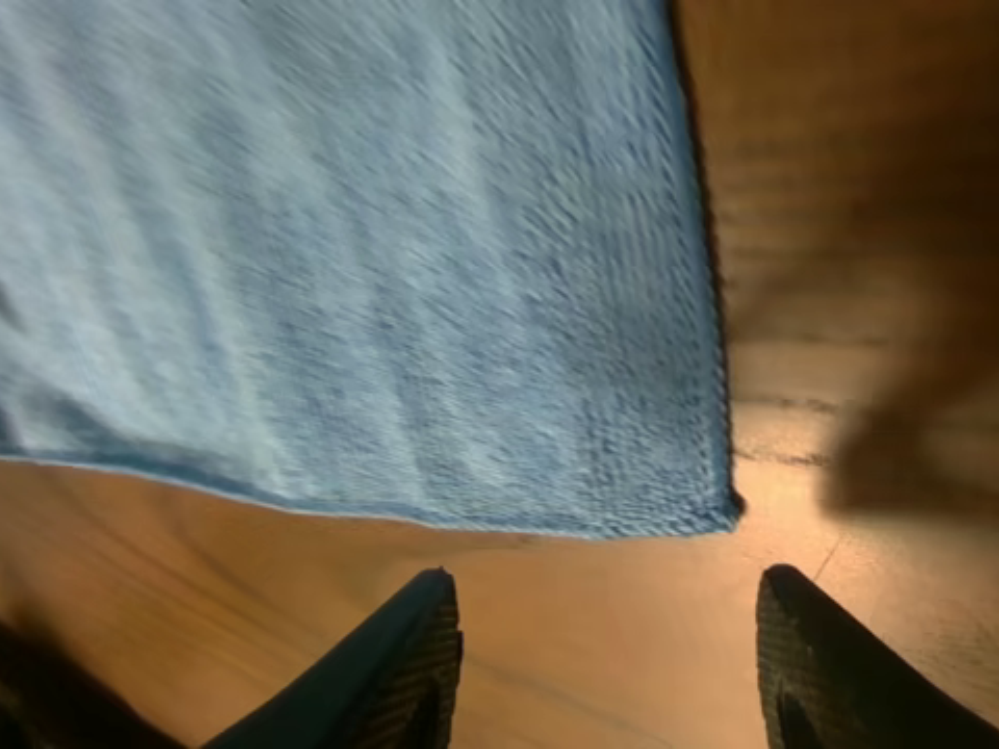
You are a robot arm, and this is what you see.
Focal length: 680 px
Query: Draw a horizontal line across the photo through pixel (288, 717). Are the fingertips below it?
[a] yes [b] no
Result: [b] no
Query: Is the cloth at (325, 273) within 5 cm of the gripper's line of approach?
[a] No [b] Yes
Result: [a] No
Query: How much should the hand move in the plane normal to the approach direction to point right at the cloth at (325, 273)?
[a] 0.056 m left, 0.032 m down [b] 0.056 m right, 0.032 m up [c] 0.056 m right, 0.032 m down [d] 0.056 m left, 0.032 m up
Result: [d] 0.056 m left, 0.032 m up
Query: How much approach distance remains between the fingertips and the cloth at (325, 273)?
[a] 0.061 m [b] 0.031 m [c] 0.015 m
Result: [a] 0.061 m
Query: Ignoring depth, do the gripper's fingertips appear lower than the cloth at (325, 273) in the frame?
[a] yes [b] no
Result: [a] yes
